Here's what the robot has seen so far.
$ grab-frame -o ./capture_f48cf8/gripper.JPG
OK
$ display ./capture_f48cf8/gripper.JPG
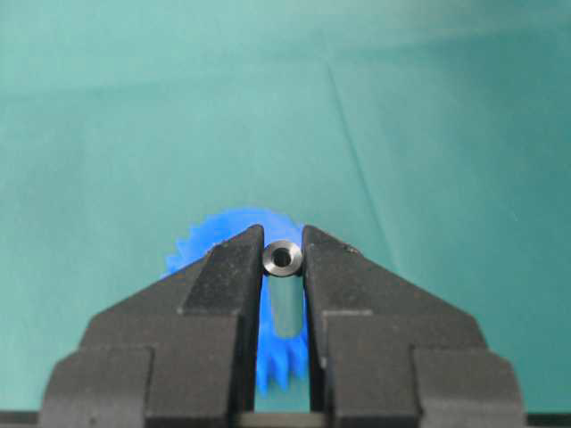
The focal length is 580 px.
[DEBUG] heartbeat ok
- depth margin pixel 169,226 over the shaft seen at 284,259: 163 millimeters.
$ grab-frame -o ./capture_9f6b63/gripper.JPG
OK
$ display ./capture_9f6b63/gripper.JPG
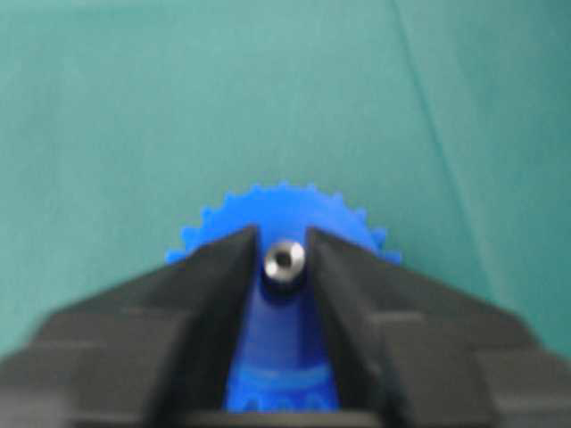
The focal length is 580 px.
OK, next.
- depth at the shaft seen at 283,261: 158 millimeters.
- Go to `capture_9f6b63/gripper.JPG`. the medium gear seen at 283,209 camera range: 179 millimeters.
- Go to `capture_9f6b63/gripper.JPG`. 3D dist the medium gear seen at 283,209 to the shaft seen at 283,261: 26 millimeters.
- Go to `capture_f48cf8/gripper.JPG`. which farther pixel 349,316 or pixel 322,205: Pixel 322,205.
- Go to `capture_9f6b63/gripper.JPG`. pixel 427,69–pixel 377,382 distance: 205 millimeters.
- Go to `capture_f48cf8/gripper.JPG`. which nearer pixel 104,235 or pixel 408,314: Pixel 408,314.
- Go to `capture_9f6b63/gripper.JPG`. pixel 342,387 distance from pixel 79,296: 125 millimeters.
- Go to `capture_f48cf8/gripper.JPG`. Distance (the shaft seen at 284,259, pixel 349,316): 56 millimeters.
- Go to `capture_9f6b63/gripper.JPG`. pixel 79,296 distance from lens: 210 millimeters.
